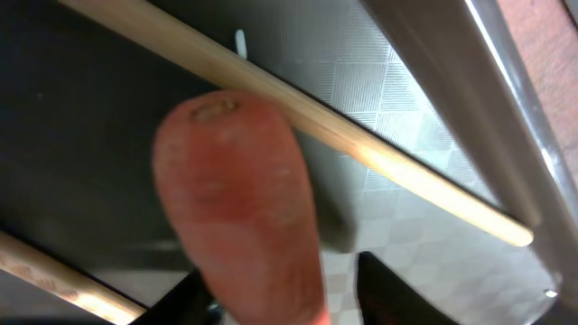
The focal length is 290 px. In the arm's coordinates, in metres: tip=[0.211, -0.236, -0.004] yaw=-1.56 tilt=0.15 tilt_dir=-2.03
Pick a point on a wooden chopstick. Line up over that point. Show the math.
Wooden chopstick: at (379, 162)
Going straight down, the gripper lands at: (286, 255)
Gap right in the image ≈ 0.026 m
Gap up in the image ≈ 0.036 m
Image right, in the arm's axes = (cos(yaw), sin(yaw)) = (cos(-1.56), sin(-1.56)) = (0.011, -1.000)
Image up, in the arm's axes = (-sin(yaw), cos(yaw)) = (1.000, 0.011)
Move = gap right · image right + gap up · image up = 0.026 · (0.011, -1.000) + 0.036 · (1.000, 0.011) = (0.036, -0.026) m
Target = tip + move = (0.211, -0.236) + (0.036, -0.026) = (0.247, -0.262) m
Length of the move = √(0.036² + (-0.026)²) = 0.044 m
Lined up before moving (within 0.02 m)? 0.044 ≥ 0.02, so no
